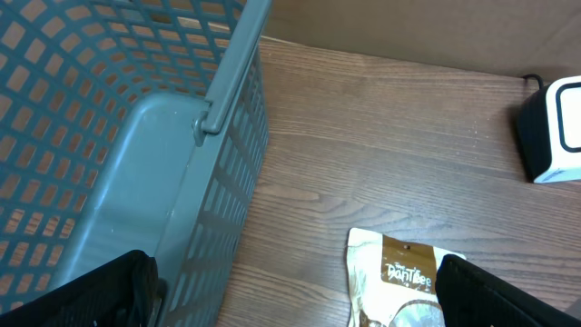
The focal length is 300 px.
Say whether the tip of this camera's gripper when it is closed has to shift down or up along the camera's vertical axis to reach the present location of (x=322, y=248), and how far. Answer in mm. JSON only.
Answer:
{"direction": "down", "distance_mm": 83}

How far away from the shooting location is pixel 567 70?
0.43 metres

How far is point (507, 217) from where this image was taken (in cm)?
40.0

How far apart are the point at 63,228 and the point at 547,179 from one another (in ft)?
2.14

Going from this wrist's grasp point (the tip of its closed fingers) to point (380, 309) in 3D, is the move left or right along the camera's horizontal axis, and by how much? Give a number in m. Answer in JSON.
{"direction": "right", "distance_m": 0.106}

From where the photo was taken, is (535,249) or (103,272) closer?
(103,272)

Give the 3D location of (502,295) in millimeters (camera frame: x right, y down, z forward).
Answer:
(49, 31, 68)

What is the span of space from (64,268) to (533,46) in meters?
0.71

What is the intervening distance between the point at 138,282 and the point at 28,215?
32.9cm

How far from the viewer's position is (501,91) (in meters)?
0.46

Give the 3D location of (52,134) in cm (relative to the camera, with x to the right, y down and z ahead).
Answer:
(-27.0, -3.3, 32.8)

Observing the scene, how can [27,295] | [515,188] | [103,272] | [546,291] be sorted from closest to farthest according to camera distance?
[103,272] < [27,295] < [546,291] < [515,188]

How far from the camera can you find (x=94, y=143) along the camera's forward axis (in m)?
0.40

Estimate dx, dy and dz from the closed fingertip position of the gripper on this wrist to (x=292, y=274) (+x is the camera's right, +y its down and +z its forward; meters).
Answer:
(0.002, 0.117, 0.308)

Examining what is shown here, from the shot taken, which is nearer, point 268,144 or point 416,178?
point 416,178

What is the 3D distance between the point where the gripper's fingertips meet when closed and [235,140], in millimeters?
173

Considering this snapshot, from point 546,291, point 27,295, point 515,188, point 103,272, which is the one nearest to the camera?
point 103,272

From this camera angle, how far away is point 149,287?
97 millimetres

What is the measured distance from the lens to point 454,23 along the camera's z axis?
40.7 cm

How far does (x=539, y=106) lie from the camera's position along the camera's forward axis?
372 millimetres

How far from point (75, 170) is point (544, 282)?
61.8cm

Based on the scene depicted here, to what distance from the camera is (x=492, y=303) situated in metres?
0.07

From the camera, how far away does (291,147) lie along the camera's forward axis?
1.509ft

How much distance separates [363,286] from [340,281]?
0.136 feet

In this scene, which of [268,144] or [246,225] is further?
[268,144]

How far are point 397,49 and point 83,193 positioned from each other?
0.52 meters

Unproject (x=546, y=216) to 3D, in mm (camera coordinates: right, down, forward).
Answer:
(345, 71, 396)
